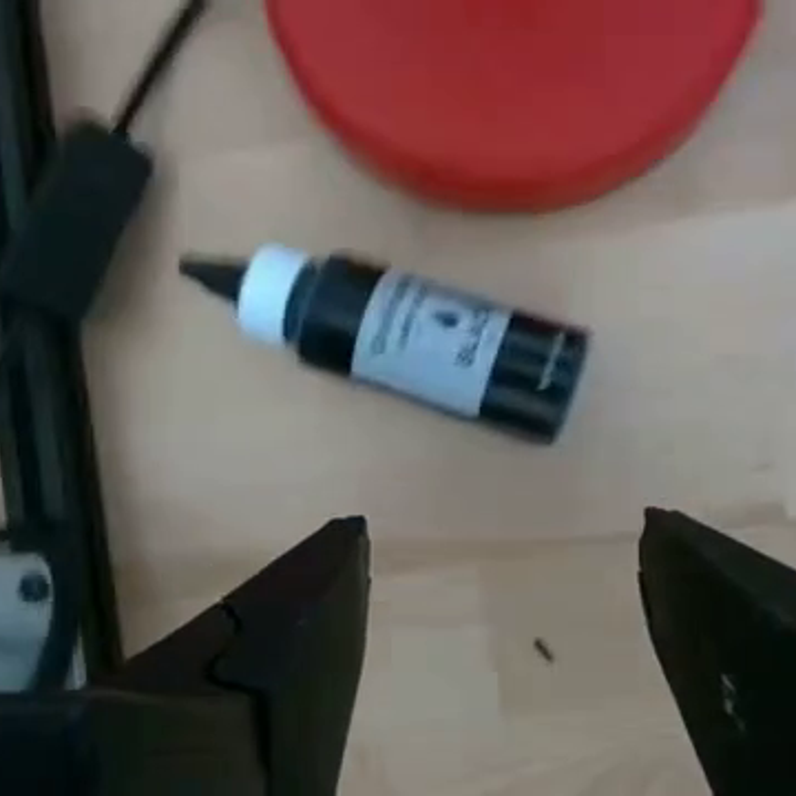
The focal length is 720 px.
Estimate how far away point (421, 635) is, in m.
0.22
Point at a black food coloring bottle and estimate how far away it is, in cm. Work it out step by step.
Pixel: (416, 343)
Opposite edges: (360, 381), (397, 270)
Size in the image = √((397 − 360)² + (381 − 270)²) = 117 px
True size ≈ 3.2 cm
Distance = focal length × true size / size in the image = 720 × 3.2 / 117 = 19.7 cm
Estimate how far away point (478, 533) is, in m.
0.22
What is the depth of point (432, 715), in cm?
21.7
